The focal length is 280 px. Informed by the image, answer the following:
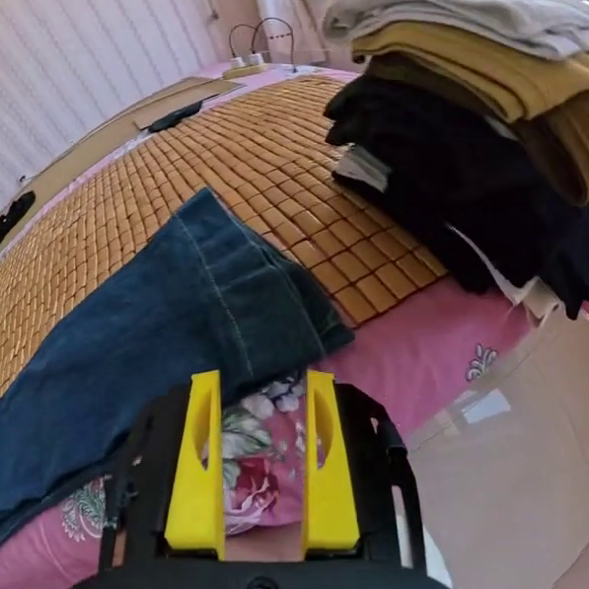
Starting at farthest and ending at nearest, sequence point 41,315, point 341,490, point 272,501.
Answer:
point 41,315 → point 272,501 → point 341,490

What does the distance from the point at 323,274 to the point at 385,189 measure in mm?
144

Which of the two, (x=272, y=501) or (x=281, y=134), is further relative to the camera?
(x=281, y=134)

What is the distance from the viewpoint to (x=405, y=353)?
10.57 inches

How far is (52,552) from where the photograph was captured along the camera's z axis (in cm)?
15.5

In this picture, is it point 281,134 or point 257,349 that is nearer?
point 257,349

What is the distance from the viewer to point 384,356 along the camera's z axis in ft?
0.88

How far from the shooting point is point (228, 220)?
36.3cm

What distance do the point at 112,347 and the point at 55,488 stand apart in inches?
8.18

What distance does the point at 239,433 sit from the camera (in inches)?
9.02

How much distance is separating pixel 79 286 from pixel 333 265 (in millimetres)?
450

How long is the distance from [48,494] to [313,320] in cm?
40.6

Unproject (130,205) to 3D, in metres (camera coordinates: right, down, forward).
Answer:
(-0.346, -0.215, 0.542)

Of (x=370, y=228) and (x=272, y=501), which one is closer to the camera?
(x=272, y=501)

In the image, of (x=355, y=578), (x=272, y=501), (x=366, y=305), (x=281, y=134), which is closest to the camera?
(x=355, y=578)

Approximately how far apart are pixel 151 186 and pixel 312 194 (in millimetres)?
382

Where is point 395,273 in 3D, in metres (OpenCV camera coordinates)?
(0.116, -0.028, 0.317)

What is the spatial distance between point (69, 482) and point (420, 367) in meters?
0.43

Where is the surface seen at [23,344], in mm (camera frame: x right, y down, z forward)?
(-550, 60, 388)

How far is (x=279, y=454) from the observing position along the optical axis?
0.23 m

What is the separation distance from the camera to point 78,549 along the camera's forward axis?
165mm

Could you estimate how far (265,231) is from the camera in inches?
15.29

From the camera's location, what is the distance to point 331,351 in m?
0.27
